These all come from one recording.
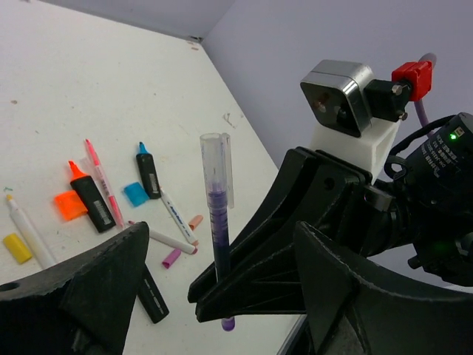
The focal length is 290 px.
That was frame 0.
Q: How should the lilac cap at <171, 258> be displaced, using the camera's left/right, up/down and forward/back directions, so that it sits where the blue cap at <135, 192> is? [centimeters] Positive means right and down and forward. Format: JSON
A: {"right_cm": -5.4, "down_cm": -9.2, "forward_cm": 0.8}
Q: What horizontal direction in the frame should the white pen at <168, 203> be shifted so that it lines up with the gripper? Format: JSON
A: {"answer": "right"}
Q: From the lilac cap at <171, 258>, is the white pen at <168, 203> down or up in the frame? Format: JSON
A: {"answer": "up"}
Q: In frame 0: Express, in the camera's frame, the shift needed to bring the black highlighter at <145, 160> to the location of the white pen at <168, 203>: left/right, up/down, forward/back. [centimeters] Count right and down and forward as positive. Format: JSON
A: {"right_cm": 3.5, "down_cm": 6.6, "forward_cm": 0.4}
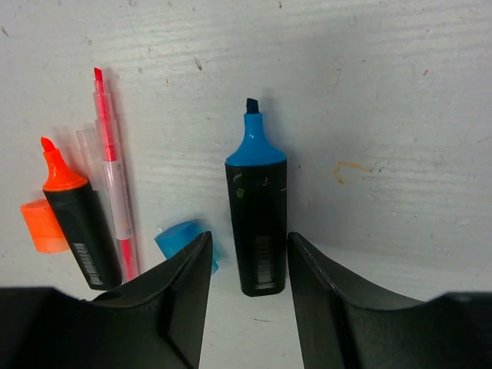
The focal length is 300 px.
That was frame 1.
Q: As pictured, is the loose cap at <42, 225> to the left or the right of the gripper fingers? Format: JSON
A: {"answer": "left"}
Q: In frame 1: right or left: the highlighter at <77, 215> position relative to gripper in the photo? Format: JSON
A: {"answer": "left"}
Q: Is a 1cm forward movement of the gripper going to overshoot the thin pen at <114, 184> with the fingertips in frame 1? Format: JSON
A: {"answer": false}
